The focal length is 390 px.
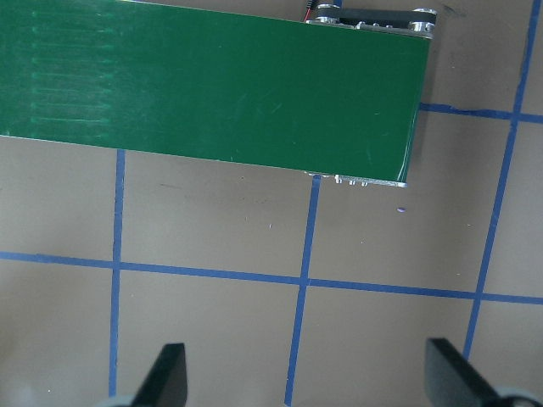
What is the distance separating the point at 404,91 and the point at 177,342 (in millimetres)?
426

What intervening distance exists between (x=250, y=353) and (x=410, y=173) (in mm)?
321

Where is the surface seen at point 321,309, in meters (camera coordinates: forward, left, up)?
(0.529, -0.062, -0.143)

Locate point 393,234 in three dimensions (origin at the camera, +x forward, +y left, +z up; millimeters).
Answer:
(513, -154, -41)

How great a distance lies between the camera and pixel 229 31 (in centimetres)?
39.8

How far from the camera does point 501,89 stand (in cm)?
48.2

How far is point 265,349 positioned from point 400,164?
306 mm

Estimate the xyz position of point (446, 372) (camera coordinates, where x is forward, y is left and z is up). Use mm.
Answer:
(127, -56, -55)

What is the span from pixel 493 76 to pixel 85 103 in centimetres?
47.2

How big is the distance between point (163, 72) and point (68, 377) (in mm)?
434

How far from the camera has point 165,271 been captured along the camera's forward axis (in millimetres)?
514

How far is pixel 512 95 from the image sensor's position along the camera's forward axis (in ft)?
1.587

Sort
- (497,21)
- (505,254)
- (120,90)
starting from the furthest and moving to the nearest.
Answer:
(505,254)
(497,21)
(120,90)

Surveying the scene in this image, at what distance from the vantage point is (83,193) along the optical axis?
1.616 feet

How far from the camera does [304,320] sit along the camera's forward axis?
20.93 inches

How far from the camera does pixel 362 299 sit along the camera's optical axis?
0.528 meters

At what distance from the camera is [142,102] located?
0.407 meters

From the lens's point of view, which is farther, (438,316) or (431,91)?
(438,316)

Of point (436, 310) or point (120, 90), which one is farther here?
point (436, 310)

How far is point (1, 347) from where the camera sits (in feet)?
1.732

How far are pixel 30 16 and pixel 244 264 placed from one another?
360 mm

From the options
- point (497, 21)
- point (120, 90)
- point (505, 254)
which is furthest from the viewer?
point (505, 254)
